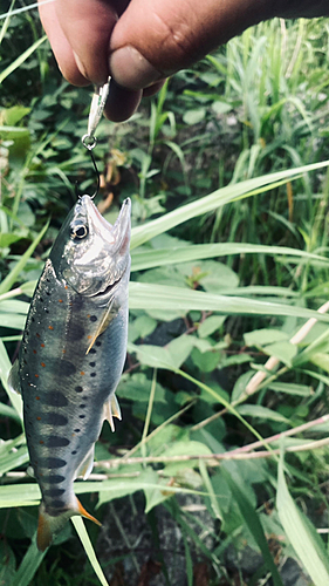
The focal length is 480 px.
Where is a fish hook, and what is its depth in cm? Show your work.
Pixel: (94, 163)
Edge pixels: (89, 136), (90, 198)
Apparent size = √((90 − 89)² + (198 − 136)²) = 62 px
Real size ≈ 2.3 cm
Depth = focal length × real size / apparent size = 480 × 2.3 / 62 = 17.8 cm
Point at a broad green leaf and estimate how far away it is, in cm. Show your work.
Pixel: (165, 353)
Edge pixels: (137, 358), (192, 347)
Apparent size = √((192 − 137)² + (358 − 347)²) = 56 px
Real size ≈ 3.9 cm
Depth = focal length × real size / apparent size = 480 × 3.9 / 56 = 33.4 cm
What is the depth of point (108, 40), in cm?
20.4
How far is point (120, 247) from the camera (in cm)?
16.6
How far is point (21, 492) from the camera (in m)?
0.224
